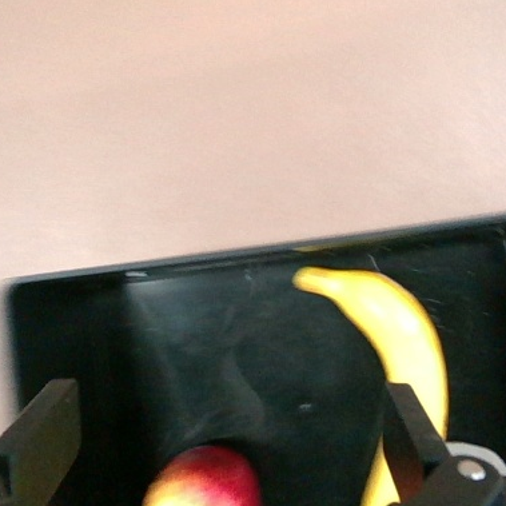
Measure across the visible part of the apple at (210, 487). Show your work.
Real size ~ 6.9 cm
Endpoints: (150, 487), (258, 487)
Size in the image = 258 - 150 = 108 px
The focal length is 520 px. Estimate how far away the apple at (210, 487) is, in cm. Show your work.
Depth = focal length * real size / size in the image = 520 * 6.9 / 108 = 33.2 cm
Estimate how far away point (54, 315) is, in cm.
33.2
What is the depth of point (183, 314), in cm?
37.2
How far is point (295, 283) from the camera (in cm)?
36.3
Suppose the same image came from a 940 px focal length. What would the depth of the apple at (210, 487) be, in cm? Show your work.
Depth = focal length * real size / size in the image = 940 * 6.9 / 108 = 60.1 cm
